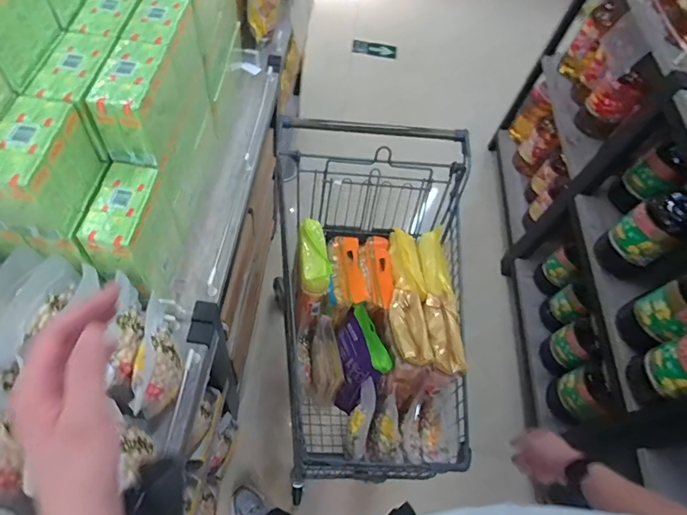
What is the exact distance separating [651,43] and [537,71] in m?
0.769

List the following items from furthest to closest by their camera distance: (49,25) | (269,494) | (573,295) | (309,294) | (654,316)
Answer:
1. (573,295)
2. (269,494)
3. (654,316)
4. (309,294)
5. (49,25)

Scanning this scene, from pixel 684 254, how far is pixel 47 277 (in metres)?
1.509

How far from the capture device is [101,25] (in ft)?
2.187

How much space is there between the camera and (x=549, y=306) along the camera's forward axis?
183.4 cm

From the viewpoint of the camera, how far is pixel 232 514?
4.543 ft

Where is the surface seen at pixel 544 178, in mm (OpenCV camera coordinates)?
(933, -367, 2077)

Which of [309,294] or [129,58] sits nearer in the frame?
[129,58]

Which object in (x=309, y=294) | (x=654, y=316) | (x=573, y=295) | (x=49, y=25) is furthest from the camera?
(x=573, y=295)

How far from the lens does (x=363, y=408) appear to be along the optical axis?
99.3cm

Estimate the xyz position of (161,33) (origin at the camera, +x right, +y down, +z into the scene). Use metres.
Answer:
(-0.294, -0.362, 0.674)

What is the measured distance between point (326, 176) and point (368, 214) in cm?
17.1

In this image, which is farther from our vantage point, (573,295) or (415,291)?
(573,295)

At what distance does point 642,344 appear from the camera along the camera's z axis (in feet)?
4.331

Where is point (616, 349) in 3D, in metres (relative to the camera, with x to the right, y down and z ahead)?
(0.825, 0.282, 1.370)

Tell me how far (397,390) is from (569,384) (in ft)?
2.861

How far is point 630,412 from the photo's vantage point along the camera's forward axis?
127.1cm

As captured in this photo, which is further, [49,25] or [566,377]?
[566,377]

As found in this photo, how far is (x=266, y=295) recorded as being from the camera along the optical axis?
185.7cm

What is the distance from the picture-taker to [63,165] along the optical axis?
0.570 meters

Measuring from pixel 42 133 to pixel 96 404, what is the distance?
43.2cm

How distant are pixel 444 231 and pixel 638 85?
3.392 feet

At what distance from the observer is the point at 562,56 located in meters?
2.110
